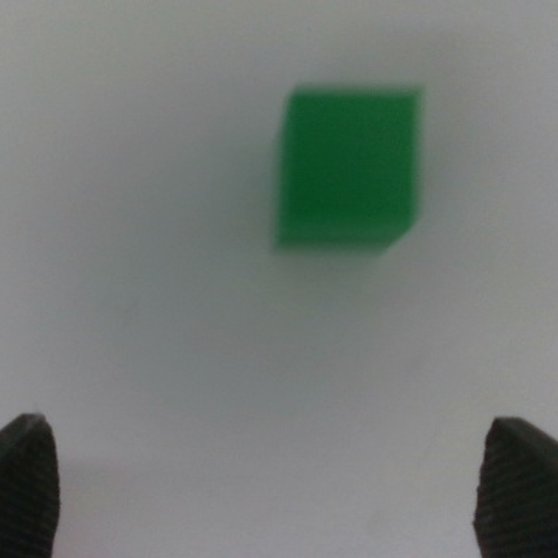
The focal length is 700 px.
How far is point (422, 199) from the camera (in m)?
0.303
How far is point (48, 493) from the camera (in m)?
0.116
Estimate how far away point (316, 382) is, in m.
0.294
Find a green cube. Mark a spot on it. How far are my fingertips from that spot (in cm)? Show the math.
Where the fingertips would meet: pixel (268, 465), depth ≈ 11.9 cm
Green cube: pixel (347, 202), depth ≈ 24.3 cm
Ahead = object depth - fingertip depth = 24.3 - 11.9 = 12.4 cm
Right of the fingertips ≈ 3.4 cm
Down from the fingertips ≈ -5.8 cm
Distance = sqrt(ahead^2 + right^2 + down^2) = sqrt(12.4^2 + 3.4^2 + (-5.8)^2) = 14.1 cm
